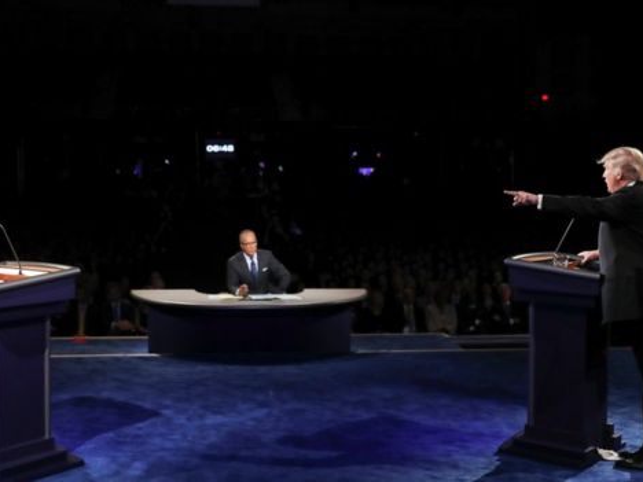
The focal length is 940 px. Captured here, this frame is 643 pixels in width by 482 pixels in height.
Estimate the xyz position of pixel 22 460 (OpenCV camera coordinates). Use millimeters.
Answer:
(-1209, 890, 3781)

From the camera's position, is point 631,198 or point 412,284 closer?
point 631,198

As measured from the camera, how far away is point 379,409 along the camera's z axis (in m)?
5.09

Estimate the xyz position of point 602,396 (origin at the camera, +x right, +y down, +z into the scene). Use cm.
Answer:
(124, 69, 421)

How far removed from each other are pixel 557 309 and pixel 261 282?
3459 mm

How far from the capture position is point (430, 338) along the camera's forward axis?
7.33 m

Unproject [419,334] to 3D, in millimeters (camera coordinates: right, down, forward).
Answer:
(787, 749, 7581)

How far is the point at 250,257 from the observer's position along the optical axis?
7.24m

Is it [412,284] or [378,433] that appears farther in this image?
[412,284]

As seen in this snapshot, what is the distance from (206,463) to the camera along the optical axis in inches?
159

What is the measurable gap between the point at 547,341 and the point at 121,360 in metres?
3.25

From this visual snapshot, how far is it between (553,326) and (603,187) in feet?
39.6

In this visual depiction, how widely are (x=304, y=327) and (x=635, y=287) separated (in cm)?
311

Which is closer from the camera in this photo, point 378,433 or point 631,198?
point 631,198

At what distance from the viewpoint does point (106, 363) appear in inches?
245

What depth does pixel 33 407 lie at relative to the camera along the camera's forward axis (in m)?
3.85

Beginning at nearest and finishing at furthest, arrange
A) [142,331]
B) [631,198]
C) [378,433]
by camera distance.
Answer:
[631,198]
[378,433]
[142,331]

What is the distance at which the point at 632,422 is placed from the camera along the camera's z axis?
486 cm

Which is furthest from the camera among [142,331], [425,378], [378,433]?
[142,331]

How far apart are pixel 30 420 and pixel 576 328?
232 cm

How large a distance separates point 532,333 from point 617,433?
0.85 meters

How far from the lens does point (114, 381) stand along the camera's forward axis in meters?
5.70

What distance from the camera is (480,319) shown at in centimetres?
820
